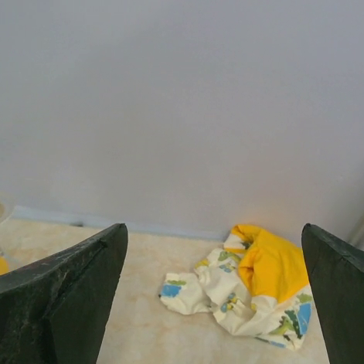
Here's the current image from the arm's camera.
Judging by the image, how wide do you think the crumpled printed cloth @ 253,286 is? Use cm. Just about 23.7 cm.
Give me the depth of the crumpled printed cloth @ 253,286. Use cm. 54.1 cm.
